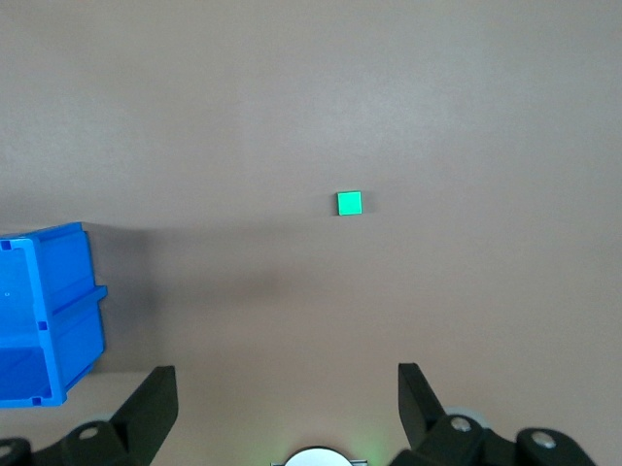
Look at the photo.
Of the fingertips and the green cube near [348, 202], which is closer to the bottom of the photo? the fingertips
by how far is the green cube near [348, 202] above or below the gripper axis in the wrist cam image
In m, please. 0.060 m up
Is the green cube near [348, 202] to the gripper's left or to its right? right
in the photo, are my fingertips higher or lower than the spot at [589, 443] higher
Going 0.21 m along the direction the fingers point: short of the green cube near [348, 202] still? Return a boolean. true
